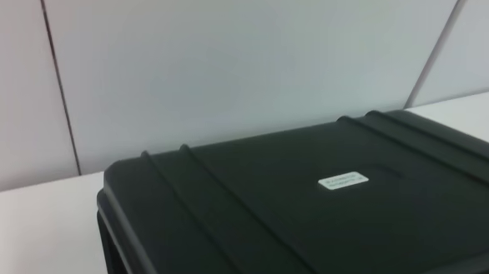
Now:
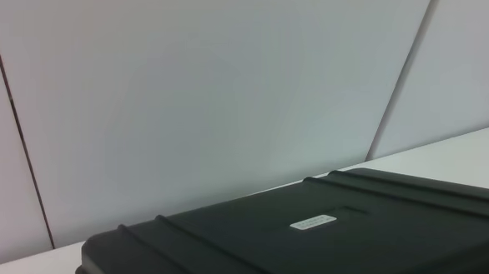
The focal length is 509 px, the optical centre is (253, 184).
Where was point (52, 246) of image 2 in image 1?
[79, 171]
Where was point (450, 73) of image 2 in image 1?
out of view
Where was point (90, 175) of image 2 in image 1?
[120, 100]
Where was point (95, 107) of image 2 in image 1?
[128, 26]
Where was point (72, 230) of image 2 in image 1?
[99, 157]
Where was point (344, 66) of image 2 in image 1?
out of view
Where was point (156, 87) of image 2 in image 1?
[192, 8]
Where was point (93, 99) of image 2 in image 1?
[127, 16]
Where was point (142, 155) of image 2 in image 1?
[173, 83]
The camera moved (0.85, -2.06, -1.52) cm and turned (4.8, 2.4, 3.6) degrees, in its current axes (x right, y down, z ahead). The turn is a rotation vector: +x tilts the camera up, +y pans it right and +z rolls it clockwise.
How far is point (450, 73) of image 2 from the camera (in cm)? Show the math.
In image 1: out of view, so can't triangulate
Depth ≈ 61.6 cm
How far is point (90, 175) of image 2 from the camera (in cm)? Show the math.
In image 1: (120, 100)
Lens distortion: small
With the camera's turn undone = (120, 100) rotated by (-4.8, -2.4, -3.6) degrees = (95, 152)
Disparity in y = 152 - 175 = -23 px
Pixels from centre = 152 - 184 = -32 px
Depth = (focal length * move down - pixels from centre * move ahead) / disparity = (509 * (-2.06) - (-32) * (-1.52)) / (-23) = (-1048.54 - 48.64) / (-23) = -1097.18 / (-23) = 47.7 cm
